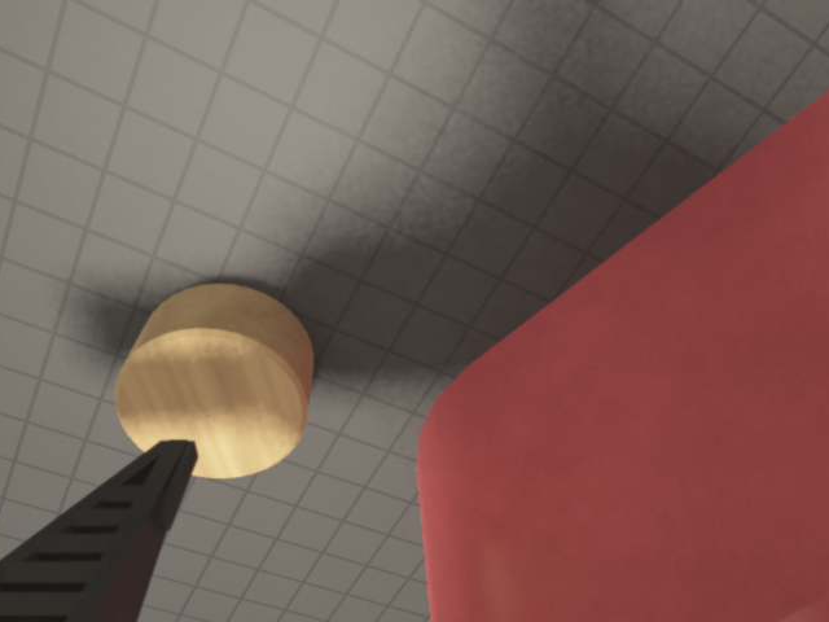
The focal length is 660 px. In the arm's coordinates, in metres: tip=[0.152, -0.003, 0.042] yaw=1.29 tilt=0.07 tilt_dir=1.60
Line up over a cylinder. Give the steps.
Cylinder: at (219, 379)
Going straight down, the gripper lands at: (450, 339)
Error right in the image ≈ -0.048 m
Error up in the image ≈ 0.006 m, after correcting for the viewing angle (in raw pixels, the point is below the landing spot)
Image right, in the arm's axes = (cos(yaw), sin(yaw)) = (cos(1.29), sin(1.29)) = (0.277, 0.961)
Image up, in the arm's axes = (-sin(yaw), cos(yaw)) = (-0.961, 0.277)
Move = error right × image right + error up × image up = -0.048 × (0.277, 0.961) + 0.006 × (-0.961, 0.277) = (-0.019, -0.044) m
Goal = tip + move = (0.152, -0.003) + (-0.019, -0.044) = (0.133, -0.047) m
Distance to move = √((-0.019)² + (-0.044)²) = 0.048 m
Lined up already (within 0.02 m)? 0.048 ≥ 0.02, so no
